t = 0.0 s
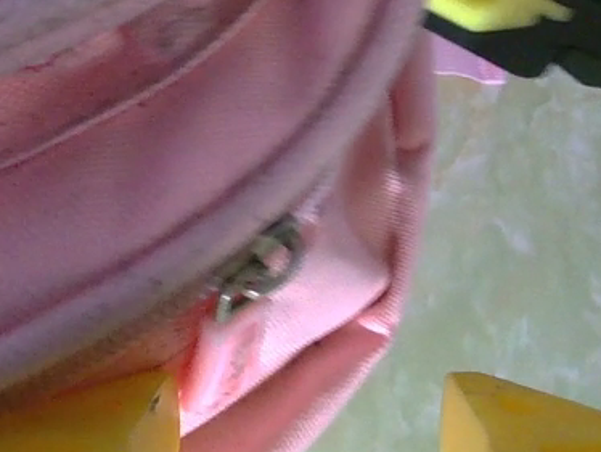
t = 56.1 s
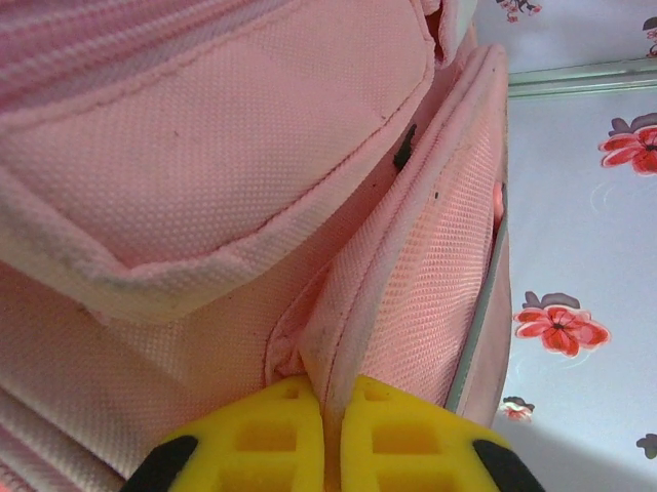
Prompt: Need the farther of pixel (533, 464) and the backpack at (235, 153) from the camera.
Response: pixel (533, 464)

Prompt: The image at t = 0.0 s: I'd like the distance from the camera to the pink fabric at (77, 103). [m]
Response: 0.072

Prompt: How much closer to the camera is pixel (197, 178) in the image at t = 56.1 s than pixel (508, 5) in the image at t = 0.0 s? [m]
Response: 0.023

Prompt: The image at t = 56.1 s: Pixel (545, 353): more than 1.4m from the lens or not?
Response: No.

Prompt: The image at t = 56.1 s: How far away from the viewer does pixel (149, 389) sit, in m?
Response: 0.074

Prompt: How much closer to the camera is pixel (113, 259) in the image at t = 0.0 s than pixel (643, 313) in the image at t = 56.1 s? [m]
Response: 0.464

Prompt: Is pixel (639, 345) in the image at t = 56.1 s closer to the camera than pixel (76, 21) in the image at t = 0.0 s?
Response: No.

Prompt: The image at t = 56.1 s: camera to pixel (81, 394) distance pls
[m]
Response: 0.068

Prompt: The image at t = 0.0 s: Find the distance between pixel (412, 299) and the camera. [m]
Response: 0.268

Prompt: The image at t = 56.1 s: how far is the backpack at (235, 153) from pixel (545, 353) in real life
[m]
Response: 0.639

